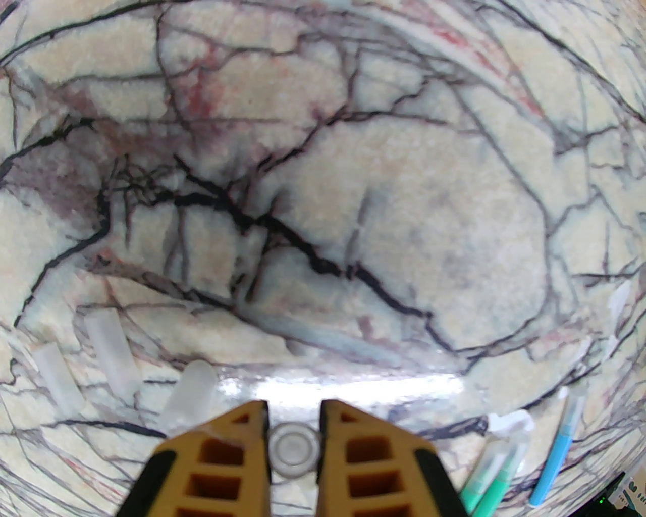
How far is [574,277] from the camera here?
0.13 meters

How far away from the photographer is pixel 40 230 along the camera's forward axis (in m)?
0.12

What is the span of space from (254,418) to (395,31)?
145 millimetres

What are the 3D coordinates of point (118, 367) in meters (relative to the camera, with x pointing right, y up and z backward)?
(-0.072, -0.049, -0.119)

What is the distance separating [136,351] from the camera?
4.95 inches

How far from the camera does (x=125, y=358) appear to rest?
0.12m

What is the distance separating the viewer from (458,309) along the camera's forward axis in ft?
0.42

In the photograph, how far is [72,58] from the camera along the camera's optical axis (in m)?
0.11

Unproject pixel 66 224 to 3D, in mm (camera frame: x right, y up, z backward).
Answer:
(-96, 10, -118)

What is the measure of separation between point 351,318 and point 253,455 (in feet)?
0.24

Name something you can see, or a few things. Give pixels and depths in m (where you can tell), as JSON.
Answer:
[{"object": "clear cap", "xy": [294, 449]}, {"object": "marble table", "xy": [403, 202], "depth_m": 0.121}]

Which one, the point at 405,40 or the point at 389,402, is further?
the point at 389,402

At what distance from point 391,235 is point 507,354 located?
0.293 feet

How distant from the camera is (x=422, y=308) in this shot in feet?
0.42

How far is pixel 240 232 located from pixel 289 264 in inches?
0.82

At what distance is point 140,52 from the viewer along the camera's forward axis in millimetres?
109
